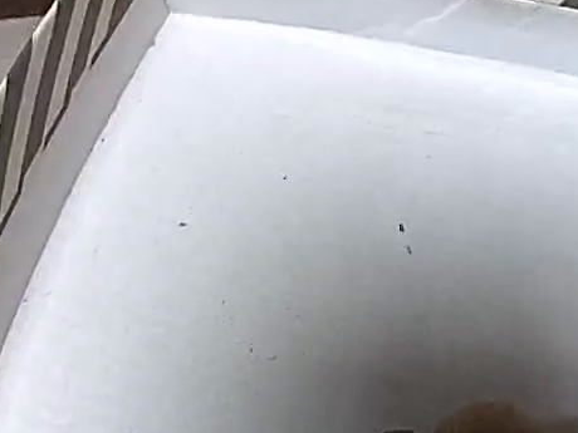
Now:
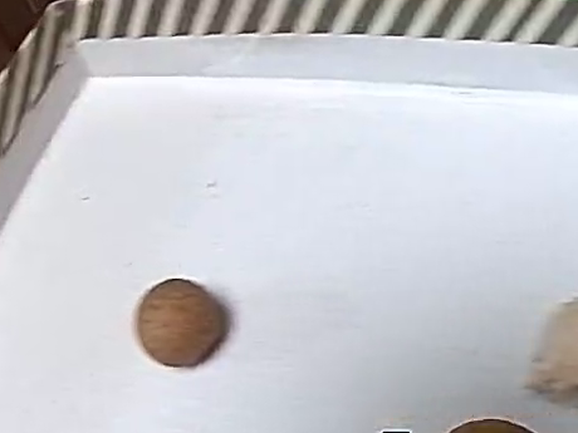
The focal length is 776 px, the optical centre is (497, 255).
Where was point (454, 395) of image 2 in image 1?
out of view
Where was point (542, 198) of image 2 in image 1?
out of view
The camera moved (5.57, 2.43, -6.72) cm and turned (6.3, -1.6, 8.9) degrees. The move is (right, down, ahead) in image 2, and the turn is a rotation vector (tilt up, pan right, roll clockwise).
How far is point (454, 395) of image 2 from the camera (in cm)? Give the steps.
In image 1: out of view, so can't triangulate
Depth ≈ 18.5 cm
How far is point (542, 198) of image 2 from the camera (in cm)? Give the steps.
In image 1: out of view, so can't triangulate
Depth ≈ 22.0 cm
